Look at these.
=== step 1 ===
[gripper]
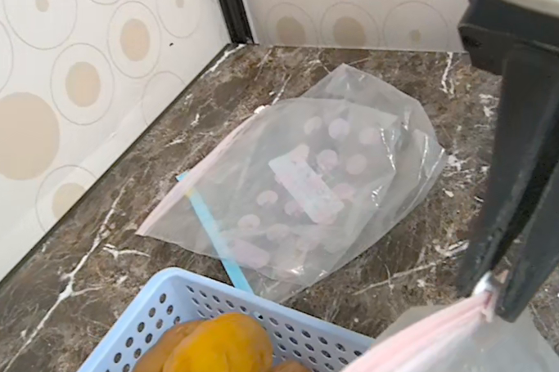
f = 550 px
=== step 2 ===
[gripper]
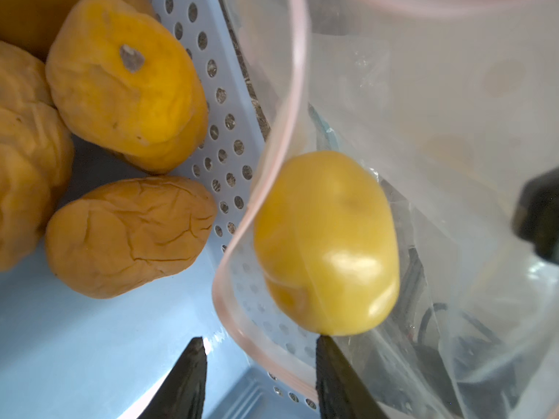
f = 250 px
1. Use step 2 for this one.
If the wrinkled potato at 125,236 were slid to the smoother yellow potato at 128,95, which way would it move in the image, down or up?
up
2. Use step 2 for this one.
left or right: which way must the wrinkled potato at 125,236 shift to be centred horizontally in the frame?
right
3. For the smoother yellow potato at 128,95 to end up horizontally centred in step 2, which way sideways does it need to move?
right
